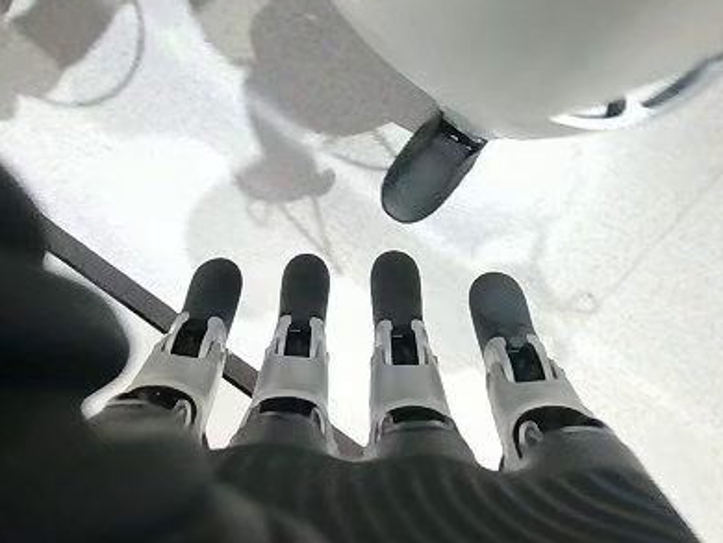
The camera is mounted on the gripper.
Query: please estimate depth for the spot at x=347, y=412
Result: 61.7 centimetres
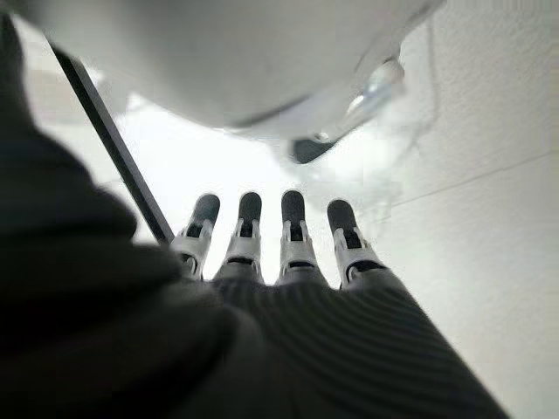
Query: please estimate depth for the spot at x=517, y=160
Result: 48.7 centimetres
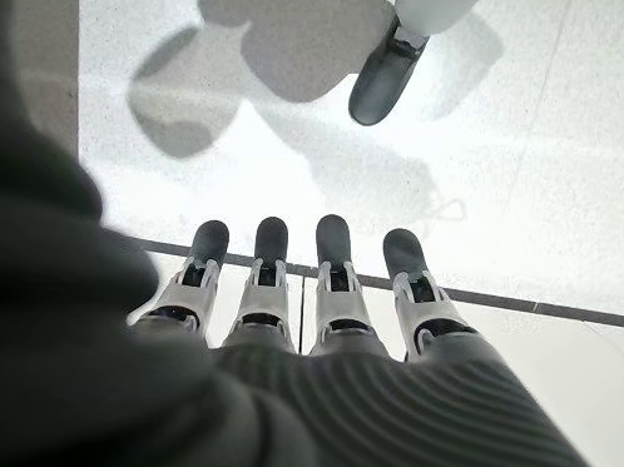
Query: please estimate depth for the spot at x=94, y=14
Result: 51.3 centimetres
